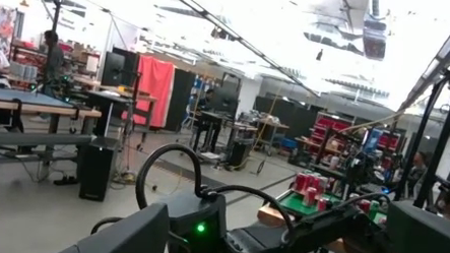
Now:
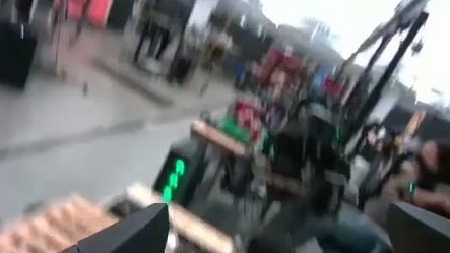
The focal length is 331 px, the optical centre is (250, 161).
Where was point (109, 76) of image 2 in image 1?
[173, 172]
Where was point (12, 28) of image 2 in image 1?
[92, 145]
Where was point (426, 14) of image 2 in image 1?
out of view
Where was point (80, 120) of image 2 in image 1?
hidden
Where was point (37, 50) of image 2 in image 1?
[112, 161]
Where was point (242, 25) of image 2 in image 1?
[287, 101]
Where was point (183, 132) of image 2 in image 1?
[250, 216]
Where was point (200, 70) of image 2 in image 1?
[254, 152]
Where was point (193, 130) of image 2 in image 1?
[261, 213]
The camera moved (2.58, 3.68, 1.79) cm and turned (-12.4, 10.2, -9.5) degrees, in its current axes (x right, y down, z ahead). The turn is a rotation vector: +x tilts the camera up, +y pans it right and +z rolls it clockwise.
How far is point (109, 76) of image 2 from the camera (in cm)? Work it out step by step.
In image 1: (173, 172)
Lens distortion: small
Corrected for the turn = (173, 172) rotated by (12.4, -10.2, 9.5) degrees = (110, 79)
Disparity in y = 79 - 76 = 3 px, too small to triangulate
Depth by eye: about 459.4 cm
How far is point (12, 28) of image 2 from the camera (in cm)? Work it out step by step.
In image 1: (92, 145)
Lens distortion: small
Corrected for the turn = (92, 145) rotated by (12.4, -10.2, 9.5) degrees = (14, 29)
Disparity in x = 14 - 12 = 2 px, too small to triangulate
Depth by eye: about 283.7 cm
